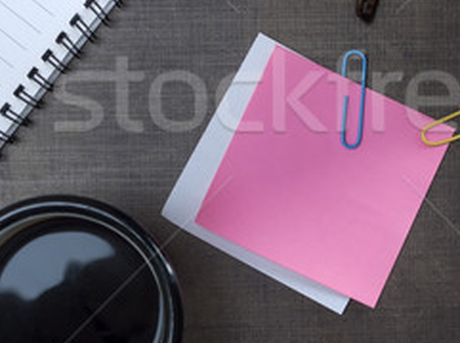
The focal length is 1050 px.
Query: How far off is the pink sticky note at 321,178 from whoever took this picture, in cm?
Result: About 41 centimeters
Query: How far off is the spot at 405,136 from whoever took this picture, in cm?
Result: About 41 centimeters
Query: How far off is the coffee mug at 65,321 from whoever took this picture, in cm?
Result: About 37 centimeters
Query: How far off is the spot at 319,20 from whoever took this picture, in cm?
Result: About 41 centimeters
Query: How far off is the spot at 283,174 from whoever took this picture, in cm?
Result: About 41 centimeters
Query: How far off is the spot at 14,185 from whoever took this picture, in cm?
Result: About 41 centimeters
